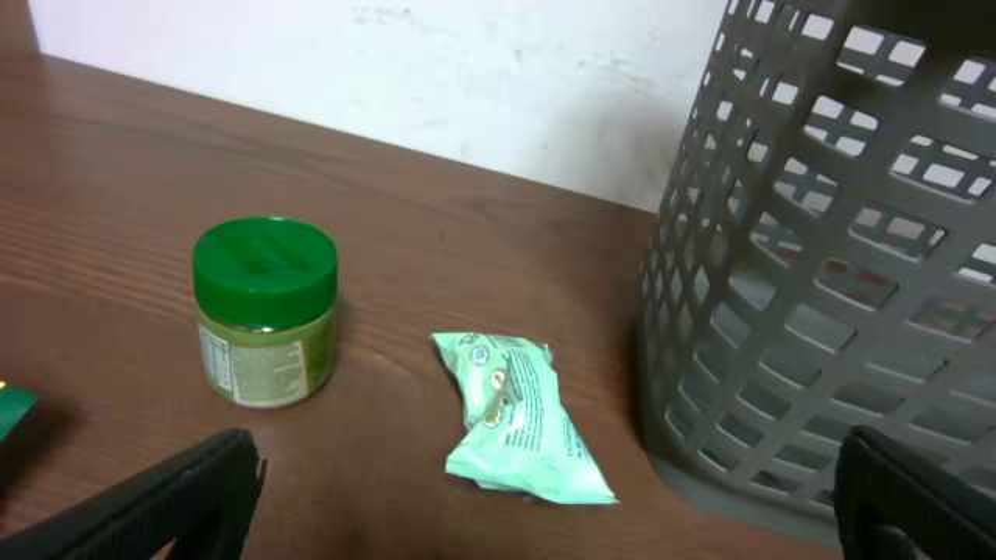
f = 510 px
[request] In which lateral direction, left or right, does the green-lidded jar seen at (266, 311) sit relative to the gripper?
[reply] Left
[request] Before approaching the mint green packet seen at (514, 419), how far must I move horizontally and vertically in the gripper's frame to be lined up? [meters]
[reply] Right: 0.006 m; down: 0.096 m
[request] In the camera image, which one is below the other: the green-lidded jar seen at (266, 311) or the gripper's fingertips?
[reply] The gripper's fingertips
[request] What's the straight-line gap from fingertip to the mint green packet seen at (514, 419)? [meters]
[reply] Approximately 0.154 m
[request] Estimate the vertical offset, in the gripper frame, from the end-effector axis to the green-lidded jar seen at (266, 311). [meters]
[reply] Down: 0.041 m
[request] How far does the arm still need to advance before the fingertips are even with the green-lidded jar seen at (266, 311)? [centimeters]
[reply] Approximately 12.9 cm
